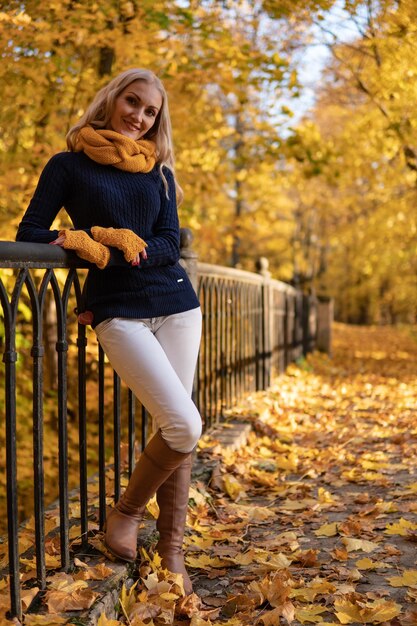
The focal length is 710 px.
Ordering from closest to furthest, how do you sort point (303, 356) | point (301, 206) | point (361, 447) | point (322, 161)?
point (361, 447) < point (322, 161) < point (303, 356) < point (301, 206)

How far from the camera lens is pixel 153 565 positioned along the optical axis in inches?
112

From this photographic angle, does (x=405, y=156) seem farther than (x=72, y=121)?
Yes

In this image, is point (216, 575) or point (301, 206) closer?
point (216, 575)

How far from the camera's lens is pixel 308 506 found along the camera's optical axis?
4.06 m

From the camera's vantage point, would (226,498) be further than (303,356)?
No

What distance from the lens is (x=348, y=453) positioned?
5.34 meters

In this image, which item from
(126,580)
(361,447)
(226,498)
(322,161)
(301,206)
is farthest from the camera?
(301,206)

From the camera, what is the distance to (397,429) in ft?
20.5

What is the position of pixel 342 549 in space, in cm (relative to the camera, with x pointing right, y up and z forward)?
(63, -112, 334)

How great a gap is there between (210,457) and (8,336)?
2.66 m

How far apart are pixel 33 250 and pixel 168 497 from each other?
1194 mm

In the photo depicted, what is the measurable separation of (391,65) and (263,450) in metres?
5.23

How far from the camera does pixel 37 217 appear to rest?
2631mm

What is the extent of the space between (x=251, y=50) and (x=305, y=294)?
6524 mm

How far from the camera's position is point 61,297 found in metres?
2.68

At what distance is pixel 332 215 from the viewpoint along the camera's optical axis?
26062 millimetres

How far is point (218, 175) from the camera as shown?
384 inches

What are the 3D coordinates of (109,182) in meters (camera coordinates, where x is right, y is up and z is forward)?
(-0.38, 0.50, 2.73)

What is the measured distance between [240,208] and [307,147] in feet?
25.3

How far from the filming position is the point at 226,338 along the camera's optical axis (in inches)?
233

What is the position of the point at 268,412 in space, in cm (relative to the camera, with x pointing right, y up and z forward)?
(56, -93, 660)

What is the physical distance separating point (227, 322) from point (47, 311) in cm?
319
